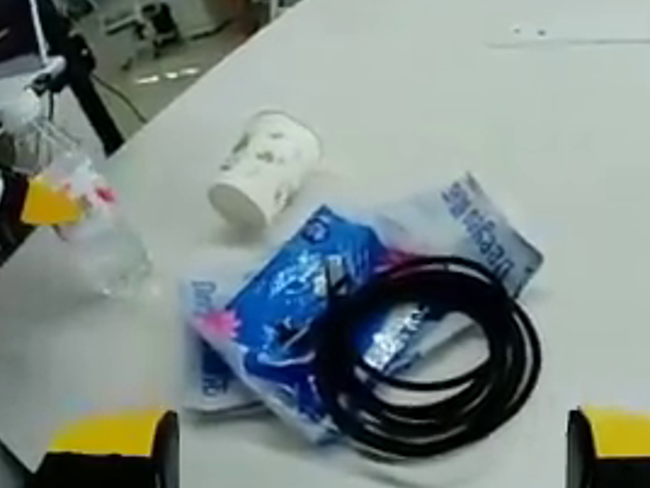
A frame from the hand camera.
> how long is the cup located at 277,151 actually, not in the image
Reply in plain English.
The span of the cup located at 277,151 along its longest direction is 95 millimeters.
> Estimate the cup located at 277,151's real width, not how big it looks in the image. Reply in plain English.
The span of the cup located at 277,151 from edge to edge is 58 millimeters.
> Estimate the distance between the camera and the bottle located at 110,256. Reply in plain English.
In camera coordinates, the bottle located at 110,256 has a depth of 345 millimeters.
